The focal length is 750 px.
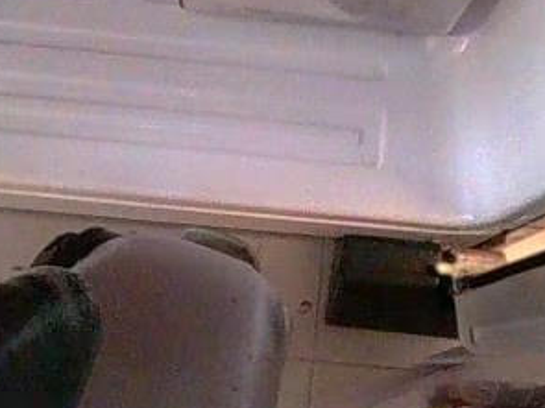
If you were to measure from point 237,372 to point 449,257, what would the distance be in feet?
1.21

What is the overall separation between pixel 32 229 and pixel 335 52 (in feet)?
0.81

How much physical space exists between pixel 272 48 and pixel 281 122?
47 mm

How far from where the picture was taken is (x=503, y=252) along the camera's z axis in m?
0.43

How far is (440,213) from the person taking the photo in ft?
1.50

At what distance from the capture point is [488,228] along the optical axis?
439 mm

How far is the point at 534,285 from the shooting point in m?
0.39

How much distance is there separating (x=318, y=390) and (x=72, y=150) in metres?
0.25

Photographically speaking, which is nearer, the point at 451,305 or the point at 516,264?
the point at 516,264

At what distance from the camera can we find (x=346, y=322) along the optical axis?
529mm

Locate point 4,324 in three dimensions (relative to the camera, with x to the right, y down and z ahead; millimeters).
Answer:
(-28, 13, 77)

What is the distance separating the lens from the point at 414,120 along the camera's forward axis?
46.5 centimetres

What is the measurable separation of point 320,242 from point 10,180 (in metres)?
0.22

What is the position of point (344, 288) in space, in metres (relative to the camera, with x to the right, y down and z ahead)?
(0.050, 0.059, 0.514)

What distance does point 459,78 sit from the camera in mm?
459

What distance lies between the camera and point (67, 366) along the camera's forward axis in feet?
0.30

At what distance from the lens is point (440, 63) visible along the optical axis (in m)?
0.47

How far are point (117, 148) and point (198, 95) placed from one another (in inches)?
2.34

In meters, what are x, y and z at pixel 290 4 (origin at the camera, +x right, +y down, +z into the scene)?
(0.011, -0.119, 0.453)
